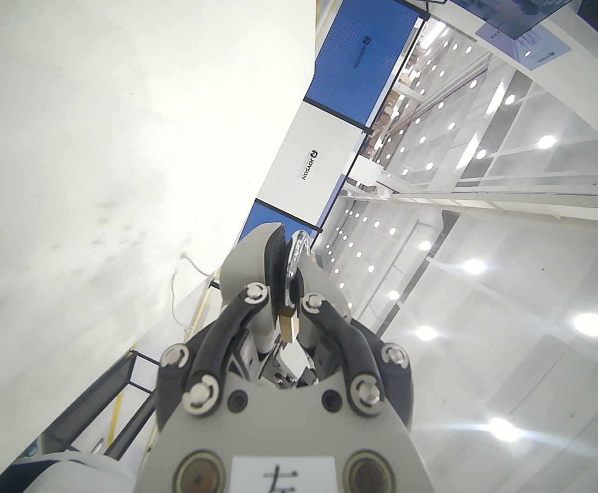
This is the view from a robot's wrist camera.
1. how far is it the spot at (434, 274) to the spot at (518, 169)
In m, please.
About 2.50 m.
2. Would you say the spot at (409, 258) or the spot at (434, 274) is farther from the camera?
Probably the spot at (409, 258).
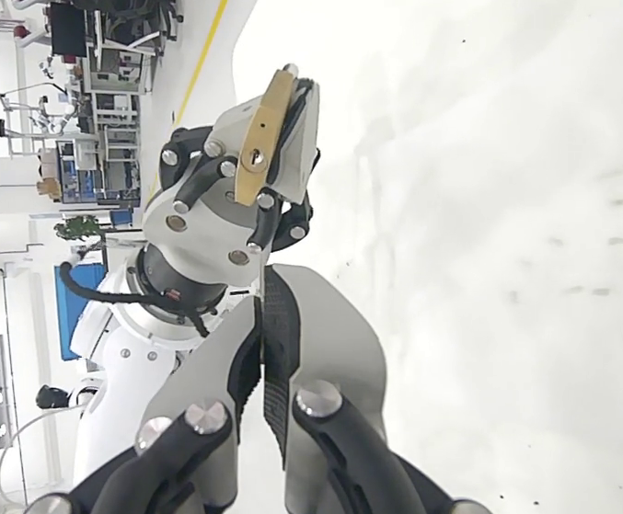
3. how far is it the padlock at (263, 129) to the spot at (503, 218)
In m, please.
About 0.15 m.
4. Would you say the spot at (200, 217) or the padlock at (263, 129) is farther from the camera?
Probably the spot at (200, 217).
